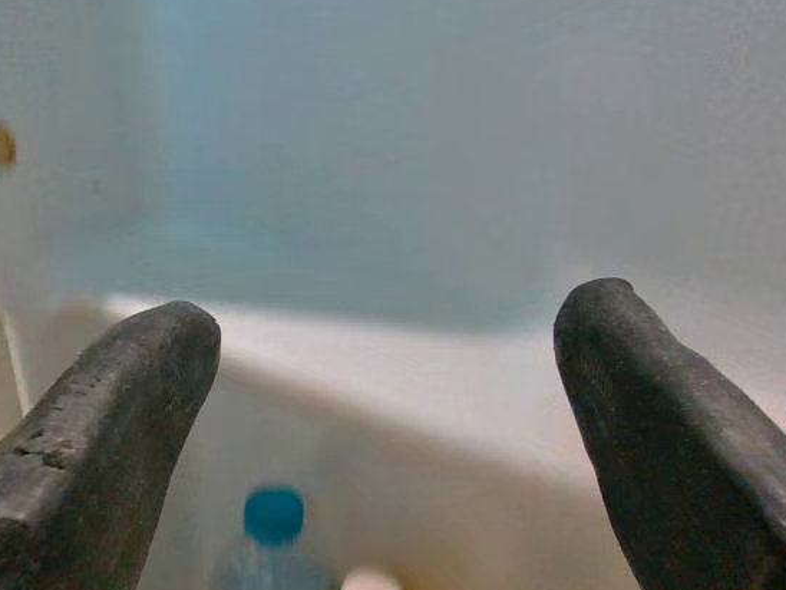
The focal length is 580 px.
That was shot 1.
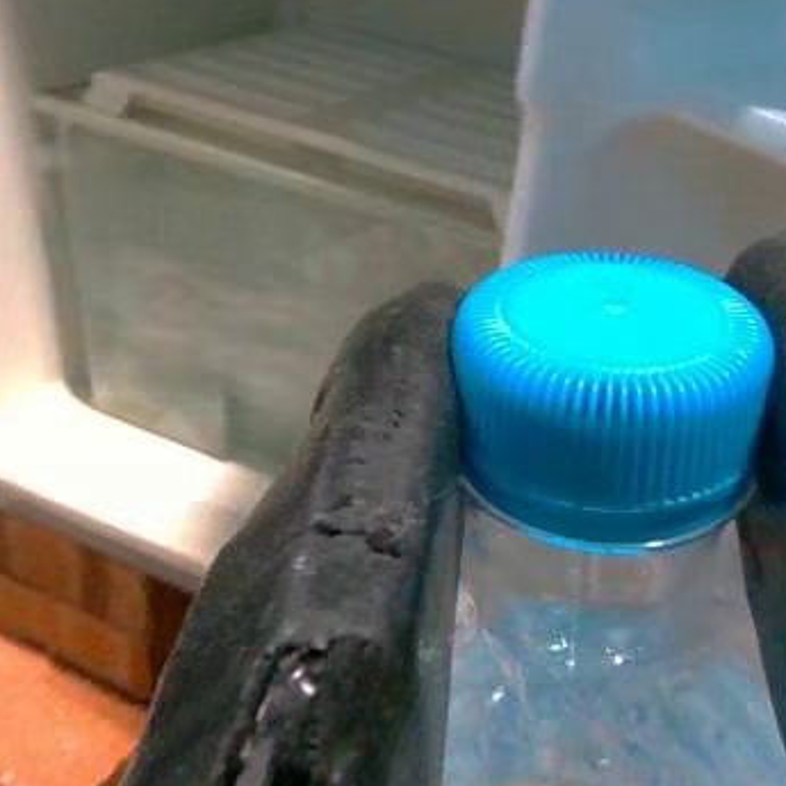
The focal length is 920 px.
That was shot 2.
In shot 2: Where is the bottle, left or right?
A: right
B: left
A

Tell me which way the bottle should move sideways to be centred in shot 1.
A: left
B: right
B

